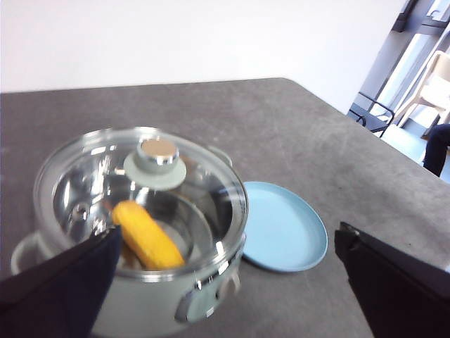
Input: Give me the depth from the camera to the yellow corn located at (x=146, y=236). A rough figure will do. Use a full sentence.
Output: The distance between the camera and the yellow corn located at (x=146, y=236) comes out to 383 mm.
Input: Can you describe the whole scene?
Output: A large pot with a knob on top sits on a dark grey table, and a yellow corn cob can be seen in it. A light blue plate lies to the right of the pot. Two dark gripper fingers reach in from the lower edges, and part of a chair is visible in the background.
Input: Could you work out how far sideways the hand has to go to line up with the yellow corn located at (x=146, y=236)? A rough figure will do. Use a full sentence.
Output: Laterally, the yellow corn located at (x=146, y=236) lies away from the gripper tips by 101 mm to the left.
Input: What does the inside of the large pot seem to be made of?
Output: Shiny metal
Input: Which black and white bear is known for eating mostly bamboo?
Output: The giant panda
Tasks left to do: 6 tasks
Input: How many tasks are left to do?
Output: There are 6 tasks left to do.
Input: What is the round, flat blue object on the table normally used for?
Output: It is a plate, normally used for serving or holding food.
